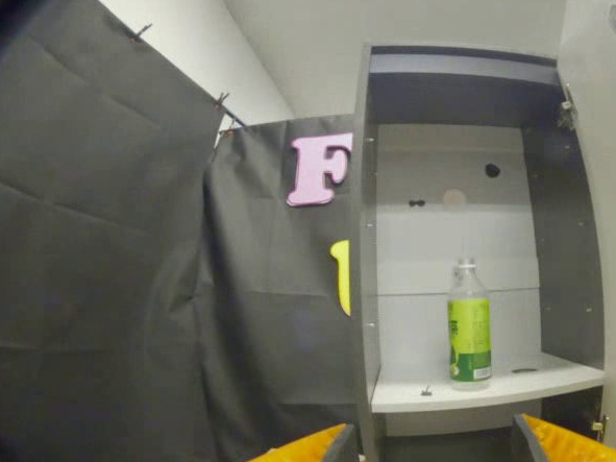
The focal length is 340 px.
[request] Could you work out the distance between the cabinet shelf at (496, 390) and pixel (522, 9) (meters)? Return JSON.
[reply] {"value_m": 2.714}
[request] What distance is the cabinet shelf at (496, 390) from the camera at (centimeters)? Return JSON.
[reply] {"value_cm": 37.7}
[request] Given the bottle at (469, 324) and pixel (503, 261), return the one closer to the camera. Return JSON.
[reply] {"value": "bottle at (469, 324)"}
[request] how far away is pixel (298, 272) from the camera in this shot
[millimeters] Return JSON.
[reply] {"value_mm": 1159}
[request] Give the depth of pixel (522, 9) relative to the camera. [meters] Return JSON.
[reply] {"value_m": 1.552}
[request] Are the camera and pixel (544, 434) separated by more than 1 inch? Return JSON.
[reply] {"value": true}
